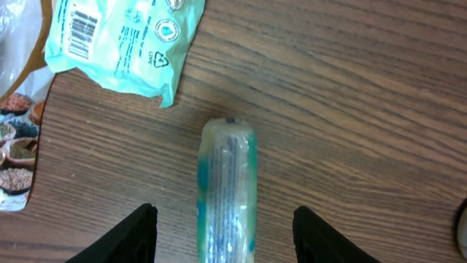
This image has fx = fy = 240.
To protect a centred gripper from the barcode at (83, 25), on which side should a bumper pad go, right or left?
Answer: Left.
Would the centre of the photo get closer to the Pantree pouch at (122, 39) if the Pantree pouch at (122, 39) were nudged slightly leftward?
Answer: No.
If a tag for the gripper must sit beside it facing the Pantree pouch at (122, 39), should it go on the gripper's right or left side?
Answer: Left.
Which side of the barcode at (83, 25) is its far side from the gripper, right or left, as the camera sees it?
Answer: Left.
